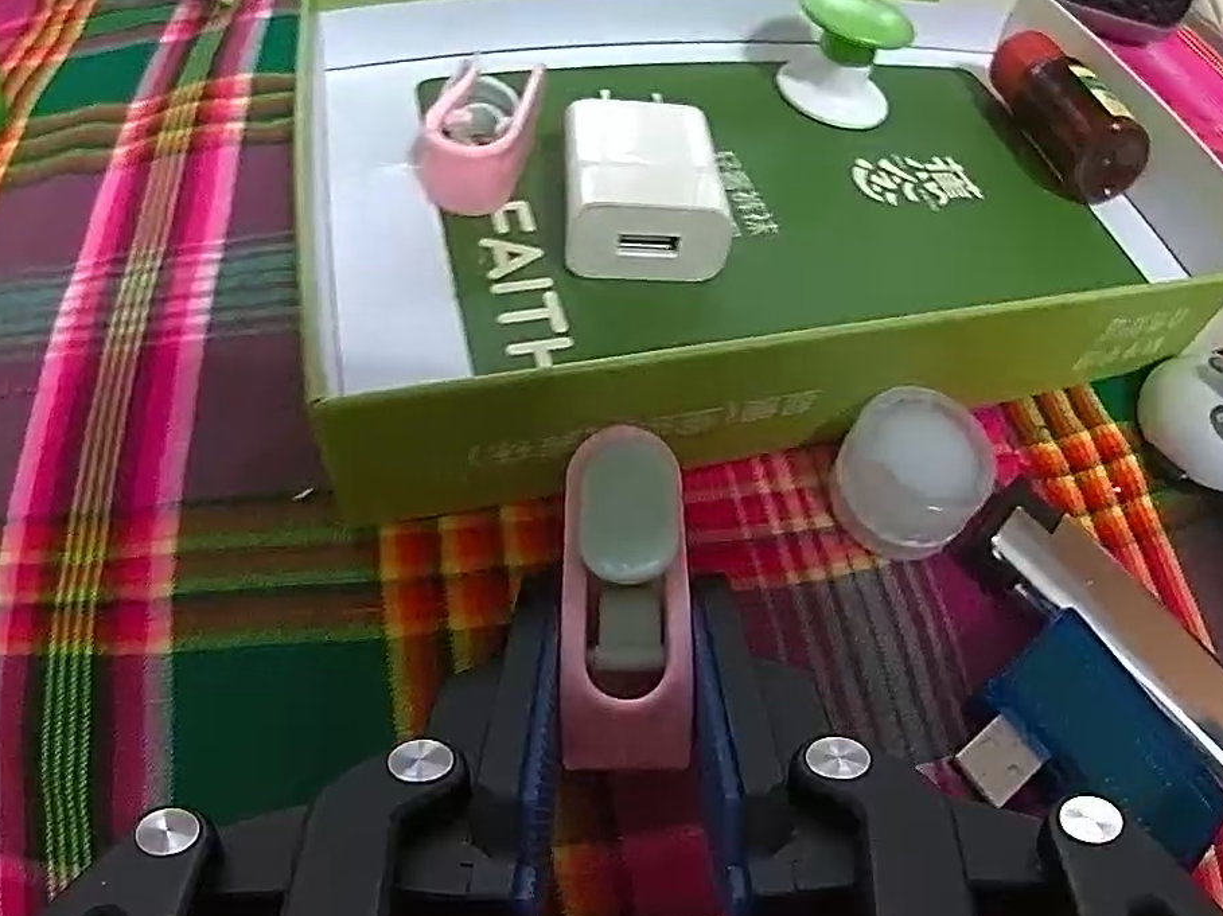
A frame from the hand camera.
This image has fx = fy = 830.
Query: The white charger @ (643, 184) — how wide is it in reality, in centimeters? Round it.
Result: about 3 centimeters
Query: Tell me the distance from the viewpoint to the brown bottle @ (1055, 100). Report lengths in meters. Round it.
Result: about 0.21 meters
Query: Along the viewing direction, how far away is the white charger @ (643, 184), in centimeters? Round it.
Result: about 16 centimeters
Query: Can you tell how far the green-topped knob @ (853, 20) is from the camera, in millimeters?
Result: about 202 millimeters
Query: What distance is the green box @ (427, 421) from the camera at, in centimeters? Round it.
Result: about 11 centimeters
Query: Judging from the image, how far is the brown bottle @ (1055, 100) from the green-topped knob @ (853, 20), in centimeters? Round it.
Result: about 7 centimeters
